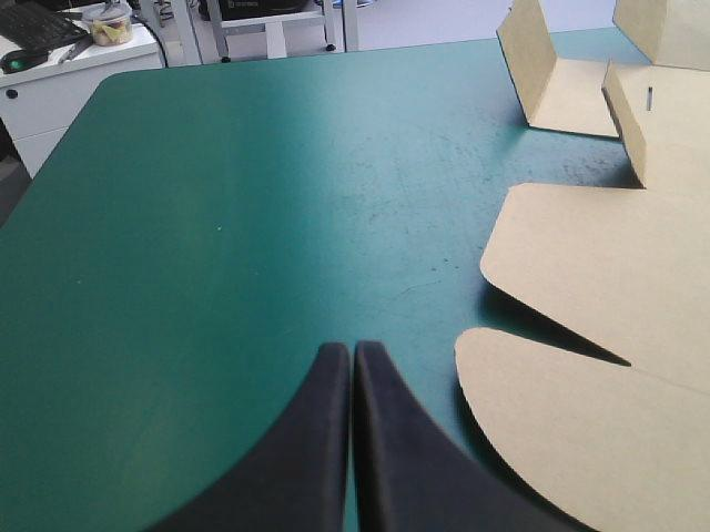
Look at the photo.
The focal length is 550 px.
Camera-to-point column 260, row 26 range?
2185 millimeters

Camera-to-point column 630, row 307 range?
358 millimeters

Camera-to-point column 628, row 431 range?
293 millimeters

Camera-to-point column 376, row 169 range?
501 millimeters

